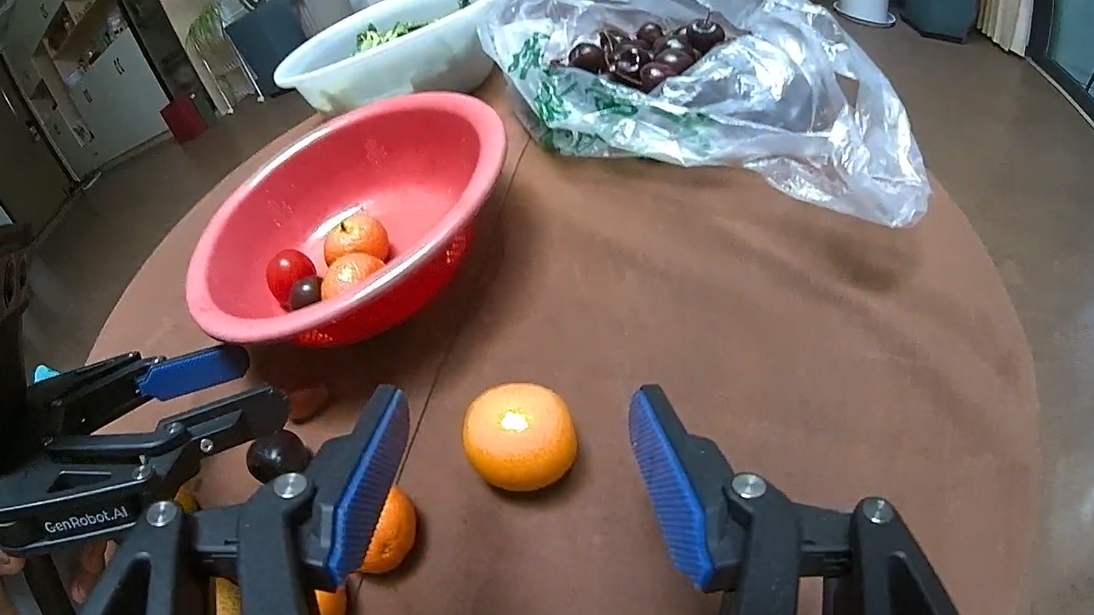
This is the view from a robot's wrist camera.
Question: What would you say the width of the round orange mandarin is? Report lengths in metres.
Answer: 0.04 m

